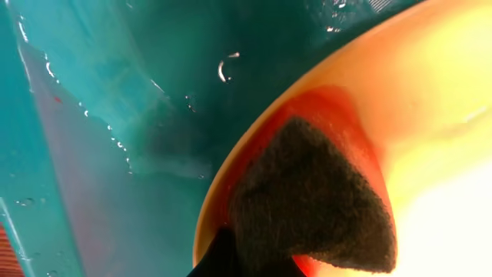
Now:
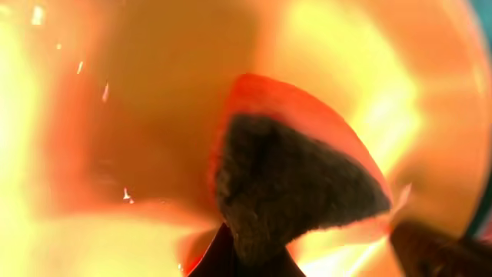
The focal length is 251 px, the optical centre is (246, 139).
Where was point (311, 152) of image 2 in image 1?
moved
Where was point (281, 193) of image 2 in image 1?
moved
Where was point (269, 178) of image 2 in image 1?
moved
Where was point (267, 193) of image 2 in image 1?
moved
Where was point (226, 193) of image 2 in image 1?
moved
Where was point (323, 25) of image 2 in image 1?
out of view
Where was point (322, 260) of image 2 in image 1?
out of view
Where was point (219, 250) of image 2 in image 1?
on the gripper
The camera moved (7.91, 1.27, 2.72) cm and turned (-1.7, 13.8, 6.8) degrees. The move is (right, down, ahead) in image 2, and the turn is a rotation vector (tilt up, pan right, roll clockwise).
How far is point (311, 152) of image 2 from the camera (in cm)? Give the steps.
In image 1: it moved, so can't triangulate
Estimated depth: about 8.3 cm
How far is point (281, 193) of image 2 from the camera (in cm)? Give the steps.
In image 1: it moved, so can't triangulate
Estimated depth: about 8.1 cm
